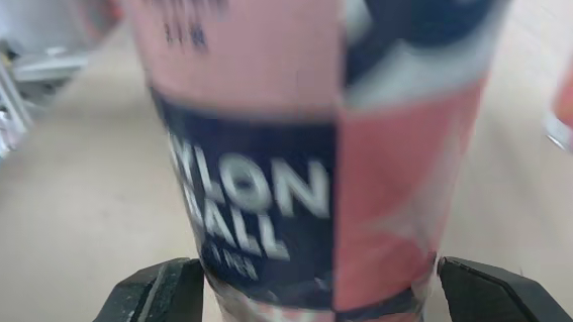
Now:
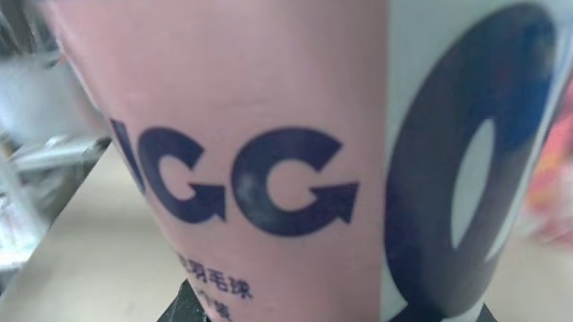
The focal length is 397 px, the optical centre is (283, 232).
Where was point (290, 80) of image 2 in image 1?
out of view
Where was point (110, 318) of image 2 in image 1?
[101, 204]
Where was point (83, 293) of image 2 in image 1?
[73, 179]
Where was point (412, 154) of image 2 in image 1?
out of view
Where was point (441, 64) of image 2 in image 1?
out of view
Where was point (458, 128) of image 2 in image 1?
out of view
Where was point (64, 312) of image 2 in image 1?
[52, 196]
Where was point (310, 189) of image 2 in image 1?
out of view
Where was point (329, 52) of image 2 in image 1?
out of view
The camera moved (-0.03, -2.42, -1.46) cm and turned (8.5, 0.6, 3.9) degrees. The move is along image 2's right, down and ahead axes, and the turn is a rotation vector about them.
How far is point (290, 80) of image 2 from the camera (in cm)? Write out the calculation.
Match in image 1: out of view, so can't triangulate
Estimated depth ~ 3.3 cm
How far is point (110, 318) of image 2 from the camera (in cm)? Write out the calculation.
Match in image 1: (101, 204)
Lens distortion: small
Without the rotation = (101, 204) rotated by (-8.5, -0.6, -3.9) degrees = (96, 276)
Disparity in y = 276 - 318 = -42 px
Pixels from centre = 276 - 232 = 44 px
Depth = (focal length * move down - pixels from centre * move ahead) / disparity = (397 * (-2.42) - 44 * (-1.46)) / (-42) = (-960.74 - (-64.24)) / (-42) = -896.5 / (-42) = 21.3 cm
